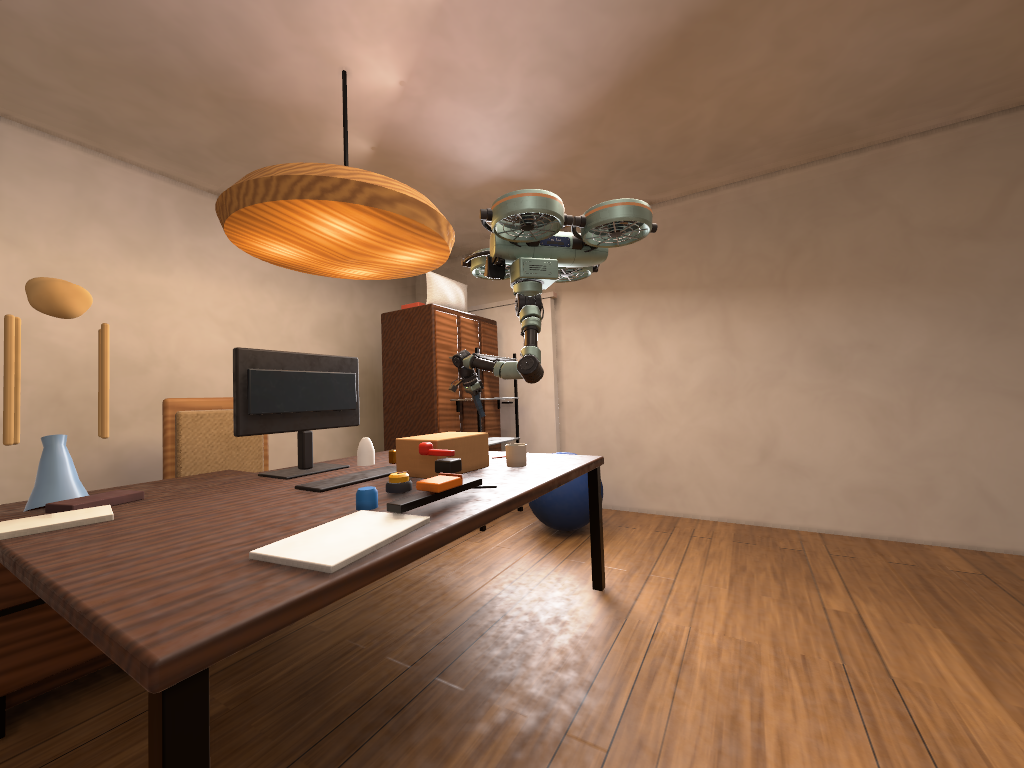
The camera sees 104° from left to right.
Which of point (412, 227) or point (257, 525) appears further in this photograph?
point (412, 227)

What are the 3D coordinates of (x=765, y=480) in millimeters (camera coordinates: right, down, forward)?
(2041, 777, 3204)

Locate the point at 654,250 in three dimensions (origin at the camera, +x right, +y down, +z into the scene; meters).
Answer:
(1.313, -1.230, 3.666)

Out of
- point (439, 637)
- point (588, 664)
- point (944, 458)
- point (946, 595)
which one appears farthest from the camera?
point (944, 458)

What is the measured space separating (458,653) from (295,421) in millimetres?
1371

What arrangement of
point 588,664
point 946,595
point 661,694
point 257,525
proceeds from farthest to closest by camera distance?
point 946,595
point 588,664
point 661,694
point 257,525

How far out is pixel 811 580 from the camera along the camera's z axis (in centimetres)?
228.0

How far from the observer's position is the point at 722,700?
142.0 cm

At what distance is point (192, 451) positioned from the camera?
7.985 feet

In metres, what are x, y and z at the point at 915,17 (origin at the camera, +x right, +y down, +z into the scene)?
(1.926, -1.750, 1.900)

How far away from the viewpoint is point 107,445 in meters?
2.63

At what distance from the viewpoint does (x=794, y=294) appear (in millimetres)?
3123

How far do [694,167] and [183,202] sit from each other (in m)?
3.96

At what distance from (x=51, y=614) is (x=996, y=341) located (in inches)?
199.66

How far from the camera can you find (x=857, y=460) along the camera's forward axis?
2.92 meters

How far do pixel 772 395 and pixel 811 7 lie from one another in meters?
2.38

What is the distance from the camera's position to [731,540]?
2.93 metres

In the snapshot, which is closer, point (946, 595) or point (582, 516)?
point (946, 595)

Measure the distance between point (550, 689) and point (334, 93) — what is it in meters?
3.10

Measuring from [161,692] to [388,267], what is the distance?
2027 millimetres

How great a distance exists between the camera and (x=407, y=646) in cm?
180.0

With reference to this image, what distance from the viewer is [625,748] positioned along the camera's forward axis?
124.1cm

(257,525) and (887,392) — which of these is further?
(887,392)
